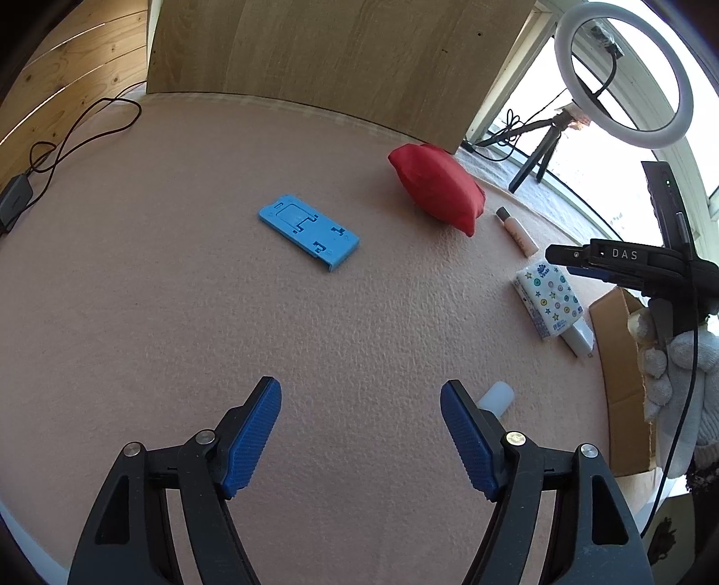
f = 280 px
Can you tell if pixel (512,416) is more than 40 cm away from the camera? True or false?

False.

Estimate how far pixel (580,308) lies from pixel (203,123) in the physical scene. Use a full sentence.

Pixel (203,123) and pixel (580,308) sit about 47.2 cm from each other.

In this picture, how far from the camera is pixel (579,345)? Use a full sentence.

Measured from the camera, pixel (579,345) is 23.6 cm away.

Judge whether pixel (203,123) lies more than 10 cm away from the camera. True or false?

True.

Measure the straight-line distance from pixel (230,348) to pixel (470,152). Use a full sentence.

distance from pixel (230,348) to pixel (470,152) is roughly 47.6 cm

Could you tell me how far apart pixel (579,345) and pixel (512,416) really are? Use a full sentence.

Going straight from pixel (579,345) to pixel (512,416) covers 13.9 cm.

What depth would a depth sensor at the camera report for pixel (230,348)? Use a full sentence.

Seen from the camera, pixel (230,348) lies at a depth of 14.9 cm.

